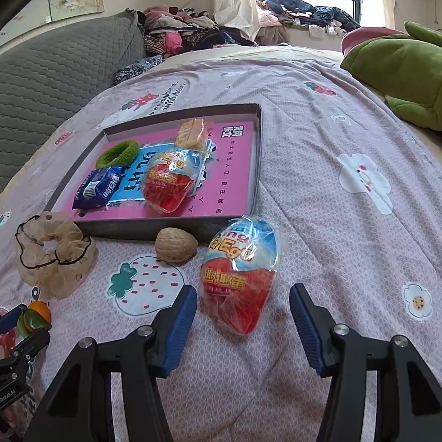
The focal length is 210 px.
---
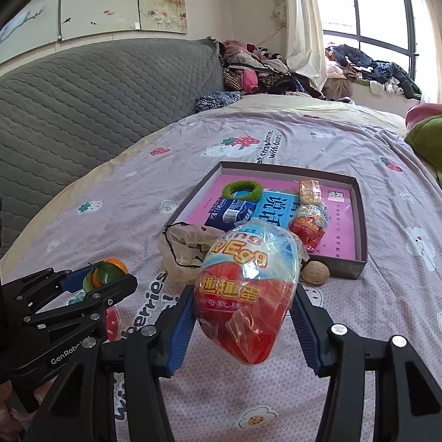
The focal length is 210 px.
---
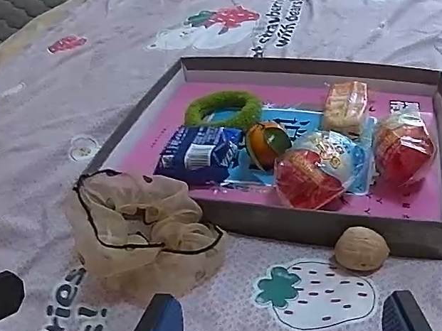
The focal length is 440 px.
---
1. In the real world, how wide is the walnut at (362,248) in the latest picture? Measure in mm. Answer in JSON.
{"value_mm": 35}
